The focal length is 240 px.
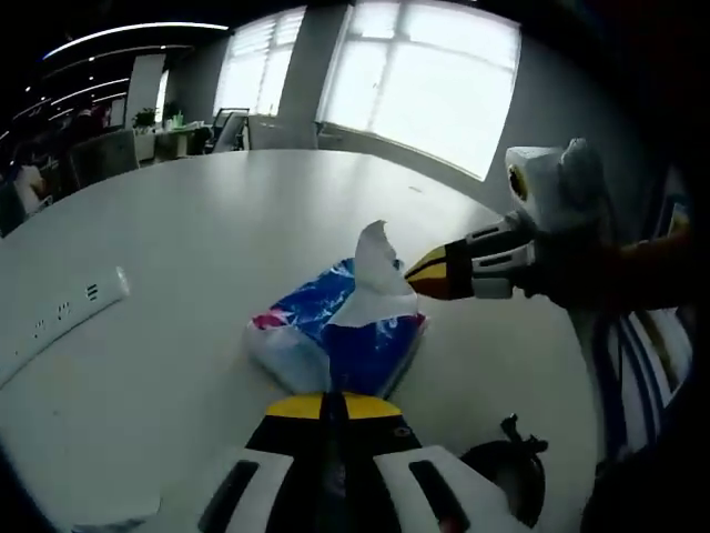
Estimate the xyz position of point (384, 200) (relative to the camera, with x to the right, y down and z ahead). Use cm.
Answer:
(7.8, -16.4, 45.8)

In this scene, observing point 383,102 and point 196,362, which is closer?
point 196,362

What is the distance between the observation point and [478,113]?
1297 mm

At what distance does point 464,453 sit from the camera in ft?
0.384

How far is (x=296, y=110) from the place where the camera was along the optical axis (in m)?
2.167

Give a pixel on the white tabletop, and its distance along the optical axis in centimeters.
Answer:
(200, 268), 20.6 centimeters

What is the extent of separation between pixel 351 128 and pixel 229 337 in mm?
2477

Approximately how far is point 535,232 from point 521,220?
20mm

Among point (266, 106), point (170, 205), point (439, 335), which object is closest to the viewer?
point (439, 335)

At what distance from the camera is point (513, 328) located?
9.08 inches

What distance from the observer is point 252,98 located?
94.26 inches

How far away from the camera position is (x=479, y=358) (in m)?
0.188

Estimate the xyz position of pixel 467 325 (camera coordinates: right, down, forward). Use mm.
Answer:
(126, 47, 218)

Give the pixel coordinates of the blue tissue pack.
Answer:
[337, 339]

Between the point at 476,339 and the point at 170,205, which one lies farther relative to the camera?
the point at 170,205

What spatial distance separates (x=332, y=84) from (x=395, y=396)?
281.5 cm

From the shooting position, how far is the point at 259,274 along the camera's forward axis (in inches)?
8.52

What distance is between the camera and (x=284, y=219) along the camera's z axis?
1.016 ft

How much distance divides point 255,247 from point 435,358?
0.216m
